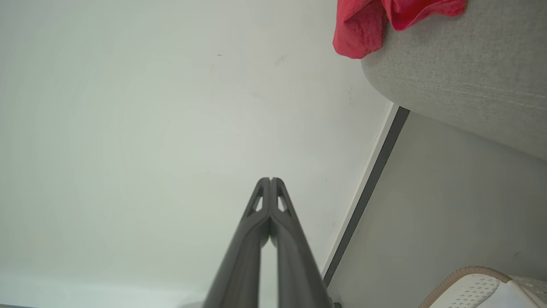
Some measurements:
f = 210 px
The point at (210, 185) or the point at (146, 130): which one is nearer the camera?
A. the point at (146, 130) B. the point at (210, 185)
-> A
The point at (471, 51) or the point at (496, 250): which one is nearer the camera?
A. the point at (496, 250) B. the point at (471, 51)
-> B
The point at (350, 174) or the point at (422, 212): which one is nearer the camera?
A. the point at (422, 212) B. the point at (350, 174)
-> A
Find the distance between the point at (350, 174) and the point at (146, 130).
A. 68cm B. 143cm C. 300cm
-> A
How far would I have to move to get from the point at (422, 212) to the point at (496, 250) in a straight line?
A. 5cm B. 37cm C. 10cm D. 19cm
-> D
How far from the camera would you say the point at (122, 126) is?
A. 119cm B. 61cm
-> B
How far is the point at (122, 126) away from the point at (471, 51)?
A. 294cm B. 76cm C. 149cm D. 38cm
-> B
